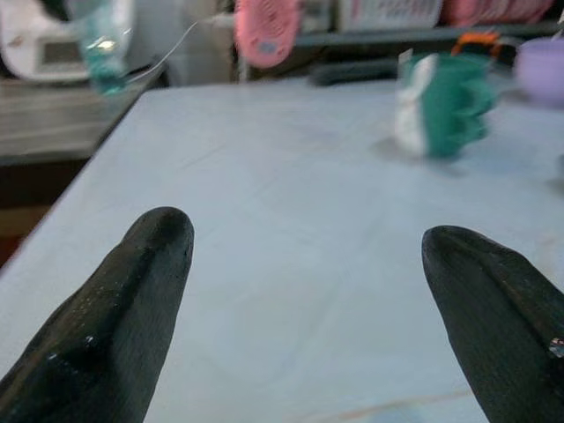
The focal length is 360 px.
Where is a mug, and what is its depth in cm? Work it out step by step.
Position in the image: (444, 105)
Endpoints: (397, 102), (489, 110)
Size in the image = √((489 - 397)² + (110 - 102)²) = 92 px
Physical size ≈ 8.4 cm
Depth = focal length × physical size / size in the image = 360 × 8.4 / 92 = 32.9 cm
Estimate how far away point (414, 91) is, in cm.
32.9
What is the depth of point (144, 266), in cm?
7.0
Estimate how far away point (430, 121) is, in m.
0.328
